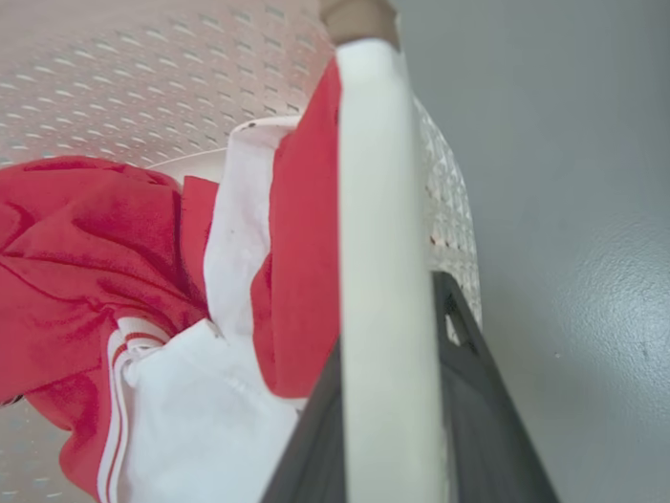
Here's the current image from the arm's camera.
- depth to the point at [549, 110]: 26.2 centimeters
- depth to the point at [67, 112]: 21.4 centimeters
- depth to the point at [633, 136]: 24.0 centimeters
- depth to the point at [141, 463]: 18.5 centimeters
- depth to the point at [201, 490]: 17.8 centimeters
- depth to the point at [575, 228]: 24.8 centimeters
